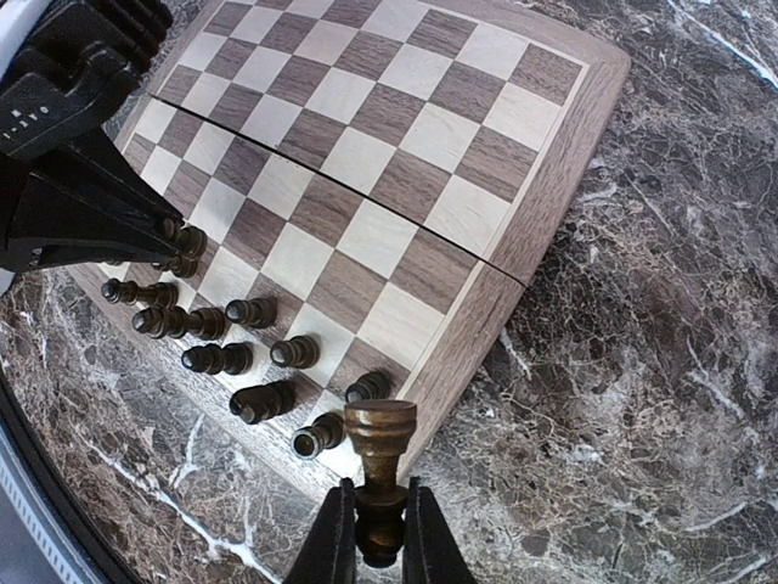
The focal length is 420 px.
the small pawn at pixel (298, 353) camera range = 18 cm
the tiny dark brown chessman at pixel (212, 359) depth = 17 cm
